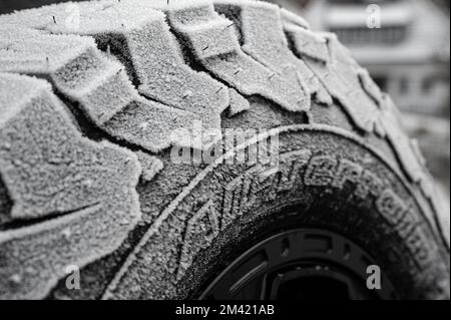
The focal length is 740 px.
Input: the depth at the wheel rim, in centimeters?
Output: It's 136 centimeters away.
